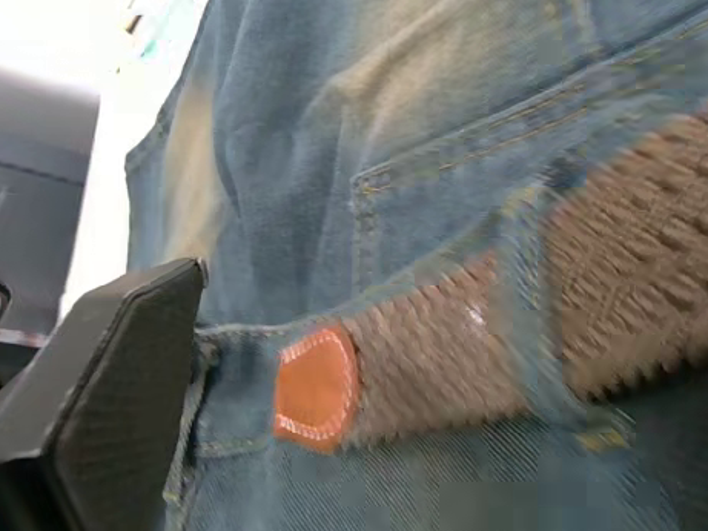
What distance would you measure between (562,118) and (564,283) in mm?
63

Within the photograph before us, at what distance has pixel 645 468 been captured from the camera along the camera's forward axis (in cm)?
8.9

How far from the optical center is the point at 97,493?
2.62 inches

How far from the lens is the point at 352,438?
142 mm

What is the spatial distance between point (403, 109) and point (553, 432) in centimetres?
12.2

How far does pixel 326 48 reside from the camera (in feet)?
0.831

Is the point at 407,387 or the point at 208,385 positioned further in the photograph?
the point at 208,385

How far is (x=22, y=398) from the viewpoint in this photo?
0.217 feet

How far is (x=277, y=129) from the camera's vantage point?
0.259 metres

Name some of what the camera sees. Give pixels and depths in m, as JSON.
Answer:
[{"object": "strap", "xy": [698, 277], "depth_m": 0.069}]

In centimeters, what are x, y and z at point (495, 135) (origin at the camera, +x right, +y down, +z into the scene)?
(3.8, -3.5, 15.6)

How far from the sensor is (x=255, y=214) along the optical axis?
0.808 ft

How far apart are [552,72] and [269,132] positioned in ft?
0.481

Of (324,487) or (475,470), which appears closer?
(475,470)

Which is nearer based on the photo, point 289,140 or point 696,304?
point 696,304

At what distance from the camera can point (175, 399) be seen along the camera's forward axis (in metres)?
0.090

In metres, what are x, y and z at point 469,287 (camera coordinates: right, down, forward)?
(0.022, 0.004, 0.110)

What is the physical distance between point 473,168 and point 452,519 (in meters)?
0.089
